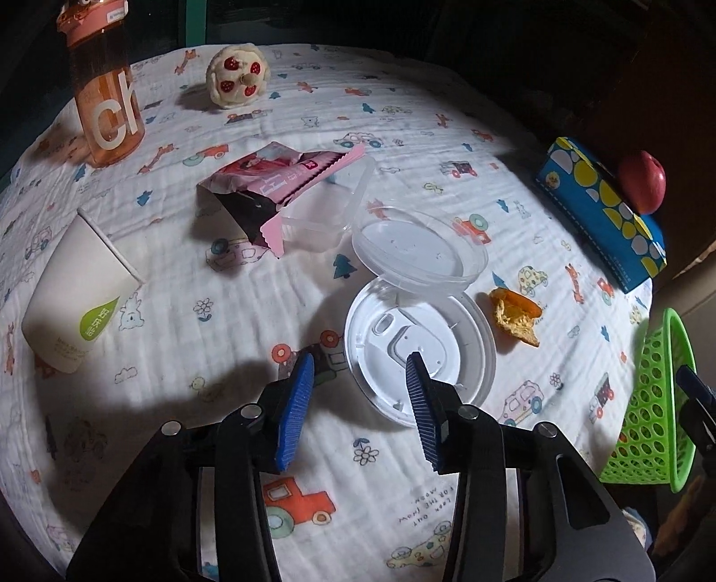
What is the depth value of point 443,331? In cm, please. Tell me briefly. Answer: About 17.1 centimetres.
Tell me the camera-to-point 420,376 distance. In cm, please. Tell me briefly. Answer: About 9.8 centimetres from the camera.
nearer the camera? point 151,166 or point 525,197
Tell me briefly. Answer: Point 151,166 is nearer.
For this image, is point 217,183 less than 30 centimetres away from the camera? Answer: yes
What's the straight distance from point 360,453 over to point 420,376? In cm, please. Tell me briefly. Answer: The distance is about 6.5 centimetres.
